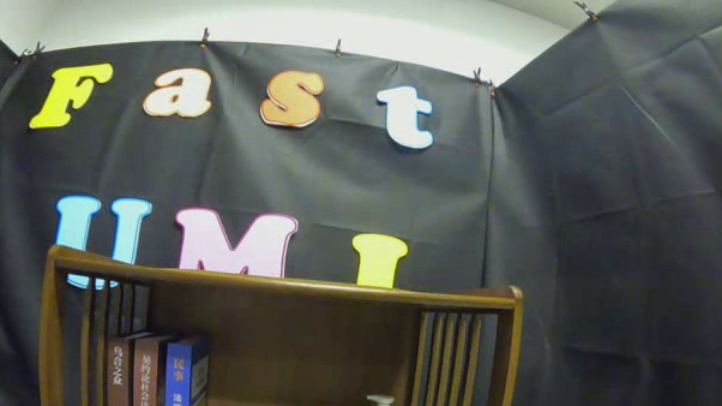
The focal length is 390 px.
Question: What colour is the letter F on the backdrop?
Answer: The letter F is yellow.

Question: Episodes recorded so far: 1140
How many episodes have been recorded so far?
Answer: 1140 episodes.

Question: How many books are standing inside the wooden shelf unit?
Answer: Three books.

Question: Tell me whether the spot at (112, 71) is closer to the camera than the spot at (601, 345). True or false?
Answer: False

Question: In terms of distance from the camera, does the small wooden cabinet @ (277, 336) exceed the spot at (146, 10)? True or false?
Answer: False

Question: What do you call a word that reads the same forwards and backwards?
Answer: A palindrome.

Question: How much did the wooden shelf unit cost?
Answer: Can't tell from the photo.

